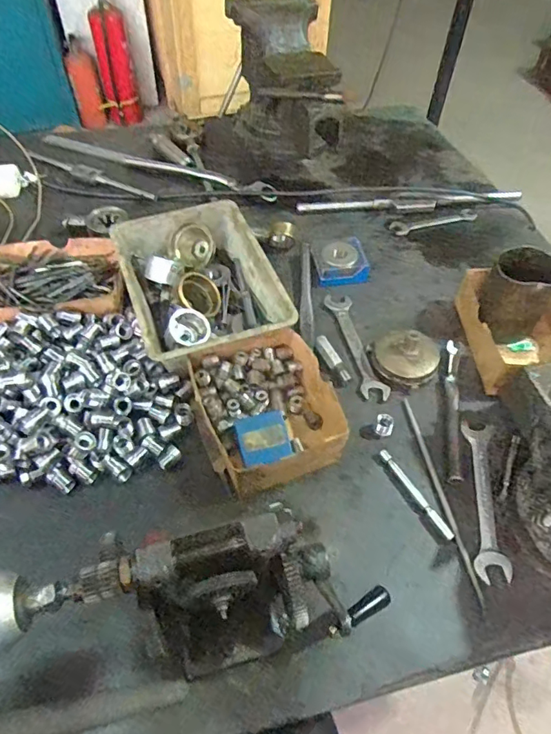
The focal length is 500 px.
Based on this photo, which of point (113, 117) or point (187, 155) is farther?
point (113, 117)

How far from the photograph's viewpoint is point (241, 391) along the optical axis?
0.553 meters

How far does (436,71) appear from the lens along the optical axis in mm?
1231

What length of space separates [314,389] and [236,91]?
83.8cm

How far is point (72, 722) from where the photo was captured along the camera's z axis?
1.257 ft

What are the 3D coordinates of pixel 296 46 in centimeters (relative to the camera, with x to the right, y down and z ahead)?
(3.7, -56.0, 86.7)

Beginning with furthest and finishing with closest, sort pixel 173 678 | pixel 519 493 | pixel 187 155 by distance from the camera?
pixel 187 155 > pixel 519 493 > pixel 173 678

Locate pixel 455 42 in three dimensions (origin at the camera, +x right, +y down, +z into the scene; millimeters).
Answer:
(430, -778, 1189)

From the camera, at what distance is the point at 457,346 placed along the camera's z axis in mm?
608

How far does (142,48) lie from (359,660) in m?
2.443

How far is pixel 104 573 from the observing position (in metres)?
0.294

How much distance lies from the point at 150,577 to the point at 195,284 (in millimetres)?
398

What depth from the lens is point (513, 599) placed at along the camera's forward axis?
0.450 meters

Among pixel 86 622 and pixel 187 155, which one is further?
pixel 187 155

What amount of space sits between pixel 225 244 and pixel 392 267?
0.800 feet

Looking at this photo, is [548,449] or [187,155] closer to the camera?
[548,449]

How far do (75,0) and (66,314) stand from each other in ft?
6.400

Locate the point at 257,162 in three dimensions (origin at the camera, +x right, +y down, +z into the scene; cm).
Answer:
(-3.2, -36.7, 89.1)

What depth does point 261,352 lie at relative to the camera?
0.580m

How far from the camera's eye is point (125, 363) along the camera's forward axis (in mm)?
555

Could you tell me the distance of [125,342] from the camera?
1.897 feet

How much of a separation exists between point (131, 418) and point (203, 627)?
0.731ft

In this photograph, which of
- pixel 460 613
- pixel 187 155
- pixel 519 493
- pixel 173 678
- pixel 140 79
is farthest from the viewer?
pixel 140 79
